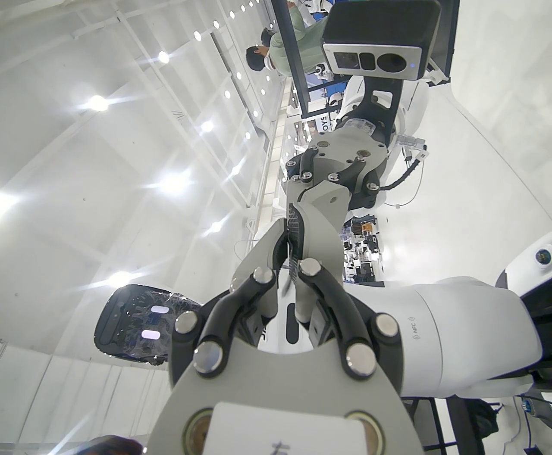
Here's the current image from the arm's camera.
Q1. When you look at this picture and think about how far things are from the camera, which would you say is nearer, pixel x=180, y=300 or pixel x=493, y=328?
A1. pixel x=493, y=328

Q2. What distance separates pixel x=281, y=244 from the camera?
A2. 106mm

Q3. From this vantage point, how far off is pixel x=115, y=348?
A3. 398mm

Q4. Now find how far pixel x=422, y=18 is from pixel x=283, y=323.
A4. 415mm

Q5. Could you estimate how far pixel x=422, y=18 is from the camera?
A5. 109mm

